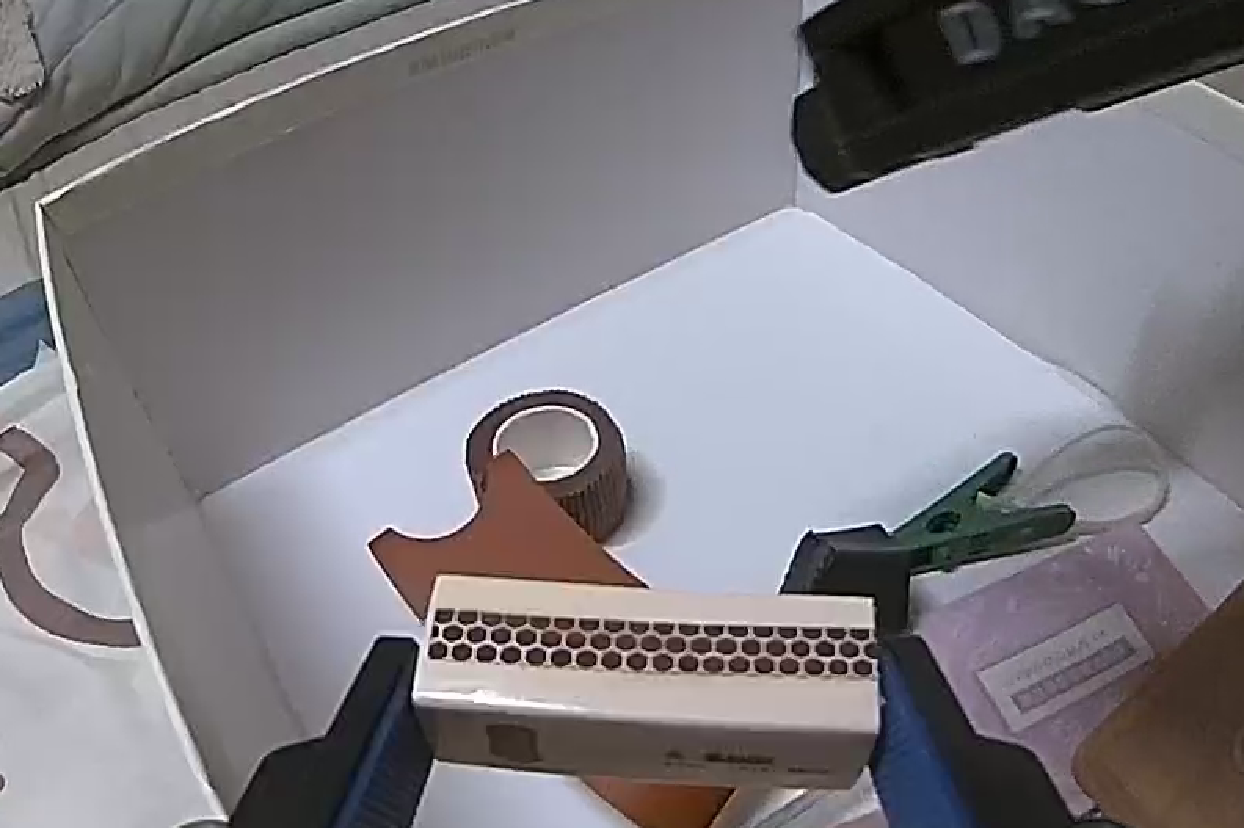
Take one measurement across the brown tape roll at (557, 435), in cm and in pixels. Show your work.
Real size ≈ 4.6 cm
Edges: (473, 427), (628, 480)
Size in the image = √((628 - 473)² + (480 - 427)²) = 164 px
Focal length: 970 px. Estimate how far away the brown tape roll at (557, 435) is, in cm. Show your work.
Distance = focal length · real size / size in the image = 970 · 4.6 / 164 = 27.2 cm
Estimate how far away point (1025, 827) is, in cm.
7.8
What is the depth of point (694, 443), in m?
0.285
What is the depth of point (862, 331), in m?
0.314
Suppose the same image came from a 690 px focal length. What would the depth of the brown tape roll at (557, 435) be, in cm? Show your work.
Distance = focal length · real size / size in the image = 690 · 4.6 / 164 = 19.4 cm
